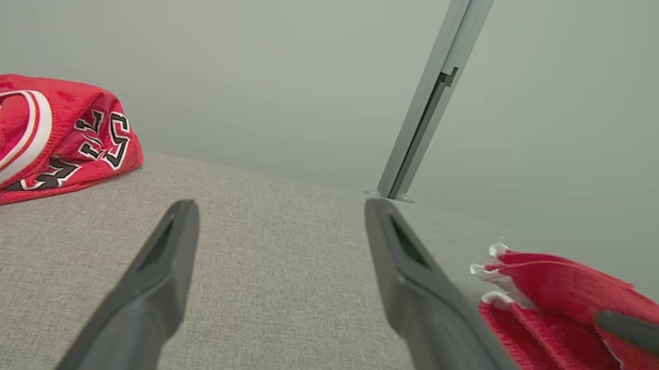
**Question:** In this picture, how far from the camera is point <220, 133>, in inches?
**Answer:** Roughly 29 inches from the viewpoint.

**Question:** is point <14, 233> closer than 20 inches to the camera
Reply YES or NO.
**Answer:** YES

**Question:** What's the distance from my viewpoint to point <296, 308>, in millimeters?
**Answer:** Roughly 296 millimeters.

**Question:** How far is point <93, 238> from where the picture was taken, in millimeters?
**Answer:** It's about 299 millimeters away.

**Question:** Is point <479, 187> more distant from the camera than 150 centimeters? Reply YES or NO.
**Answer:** NO

